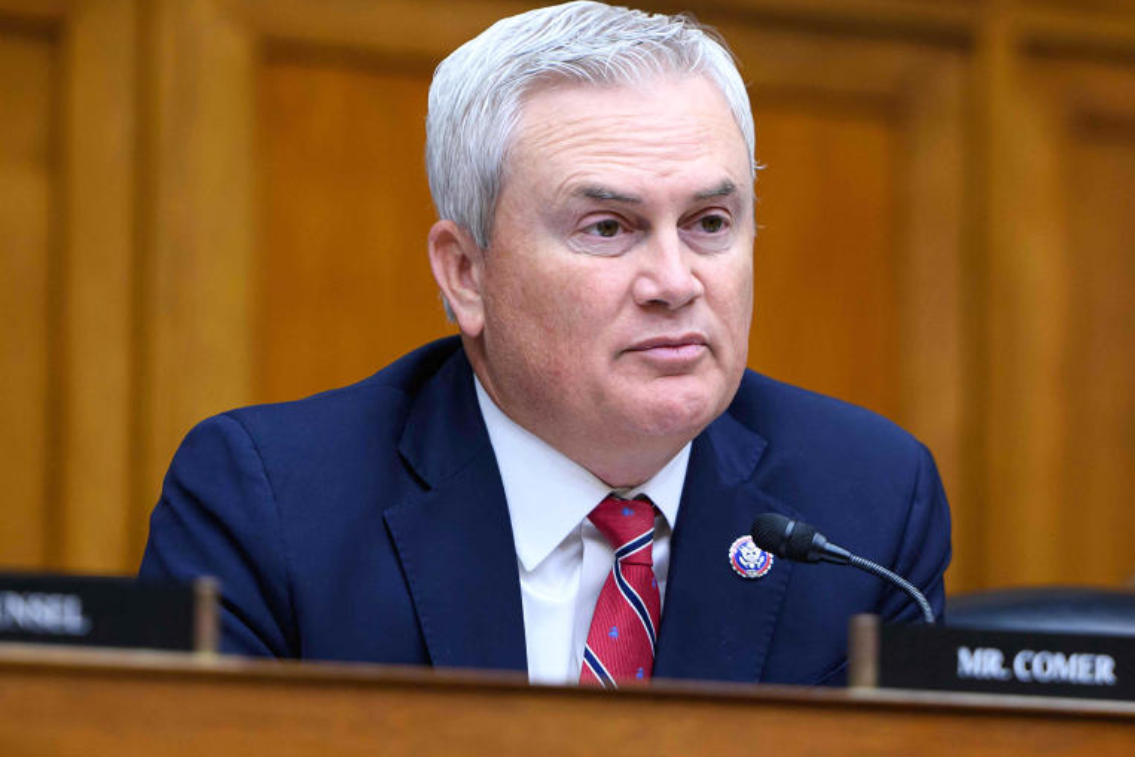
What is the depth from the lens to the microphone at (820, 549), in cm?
465.5
